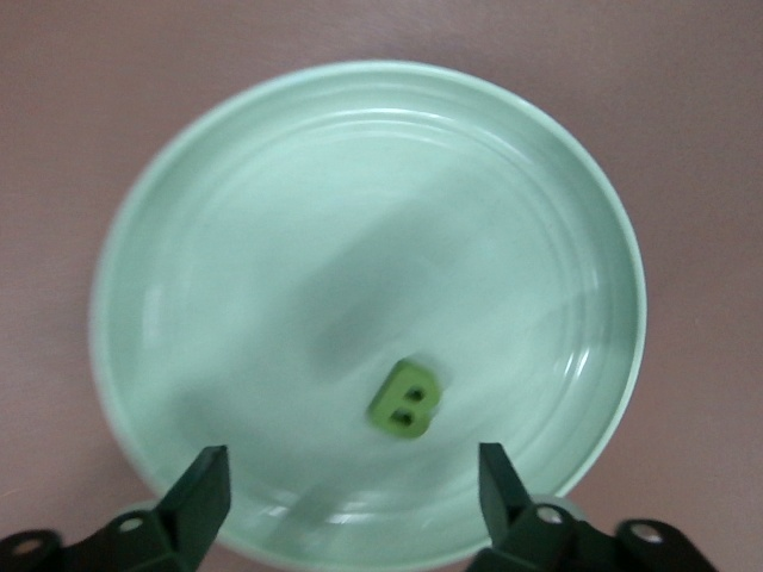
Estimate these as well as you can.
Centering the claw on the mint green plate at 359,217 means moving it 0.2 centimetres to the right and 8.5 centimetres up.
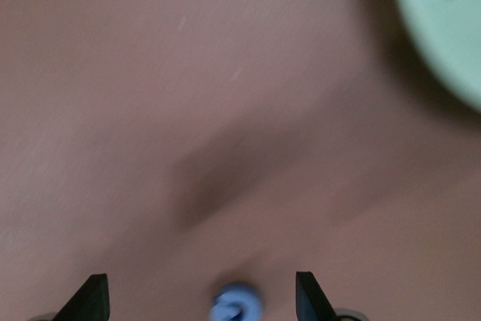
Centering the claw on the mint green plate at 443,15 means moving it 12.4 centimetres to the right and 13.5 centimetres up.
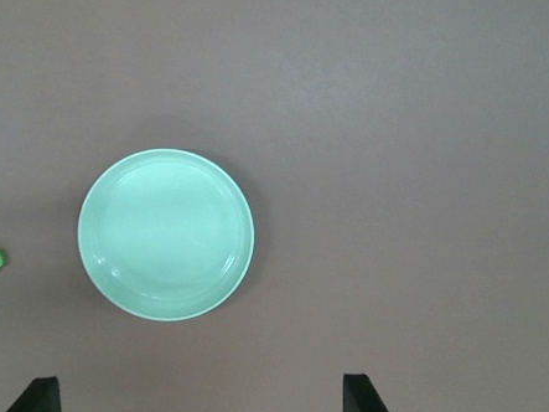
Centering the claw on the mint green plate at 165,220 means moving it 6.4 centimetres to the left and 0.1 centimetres up.
